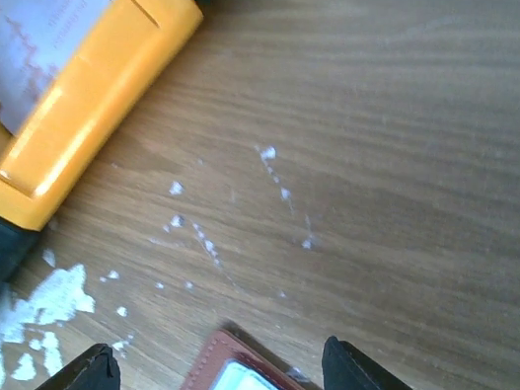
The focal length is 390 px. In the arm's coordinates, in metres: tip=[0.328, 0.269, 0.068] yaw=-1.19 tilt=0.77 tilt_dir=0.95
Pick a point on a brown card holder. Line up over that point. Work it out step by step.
Brown card holder: at (223, 348)
Spot straight below the gripper: (290, 340)
Error right in the picture: about -0.026 m
Error up in the picture: about -0.004 m
Picture right, in the arm's axes = (cos(yaw), sin(yaw)) = (cos(-1.19), sin(-1.19)) = (0.372, -0.928)
Picture up, in the arm's axes = (-sin(yaw), cos(yaw)) = (0.928, 0.372)
Move = error right * picture right + error up * picture up = -0.026 * (0.372, -0.928) + (-0.004) * (0.928, 0.372) = (-0.013, 0.023) m
Goal = tip + move = (0.328, 0.269) + (-0.013, 0.023) = (0.315, 0.292) m
Length of the move = sqrt((-0.013)^2 + 0.023^2) = 0.026 m
Lined up already (within 0.02 m)? 0.026 >= 0.02, so no
